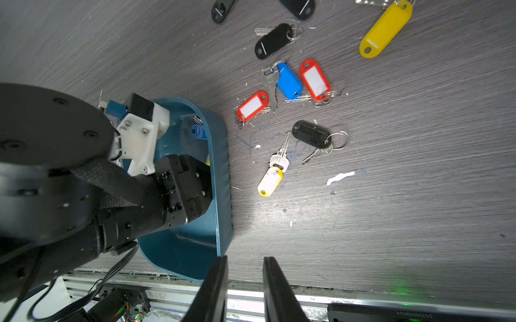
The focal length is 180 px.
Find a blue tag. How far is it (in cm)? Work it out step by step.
Location: (289, 84)
Edge pixels: (279, 71), (298, 96)
Size in the image = √((298 − 279)² + (96 − 71)²) = 31 px
Physical size ≈ 3.7 cm
Distance = focal length × physical size / size in the image = 180 × 3.7 / 31 = 21.5 cm
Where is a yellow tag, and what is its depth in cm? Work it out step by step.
Location: (396, 15)
Edge pixels: (377, 21), (394, 36)
Size in the image = √((394 − 377)² + (36 − 21)²) = 23 px
Physical size ≈ 2.2 cm
Distance = focal length × physical size / size in the image = 180 × 2.2 / 23 = 17.2 cm
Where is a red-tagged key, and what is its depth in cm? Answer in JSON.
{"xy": [318, 85], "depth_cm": 21.3}
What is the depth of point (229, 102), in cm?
26.6
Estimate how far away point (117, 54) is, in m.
0.334
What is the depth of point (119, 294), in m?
0.470
